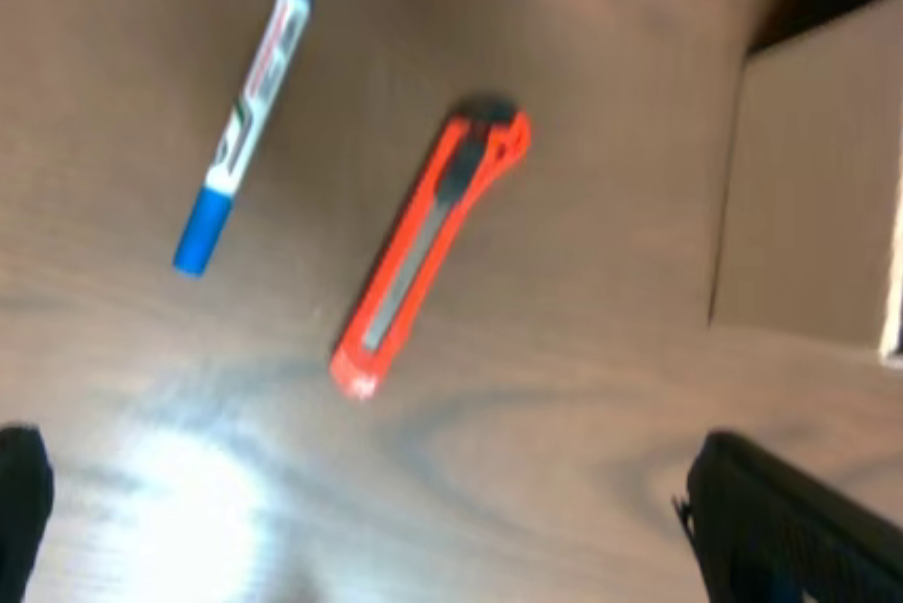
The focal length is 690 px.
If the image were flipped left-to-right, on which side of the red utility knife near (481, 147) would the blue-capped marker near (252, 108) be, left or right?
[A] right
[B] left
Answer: [A] right
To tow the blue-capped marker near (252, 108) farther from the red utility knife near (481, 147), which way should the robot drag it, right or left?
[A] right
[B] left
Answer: [B] left
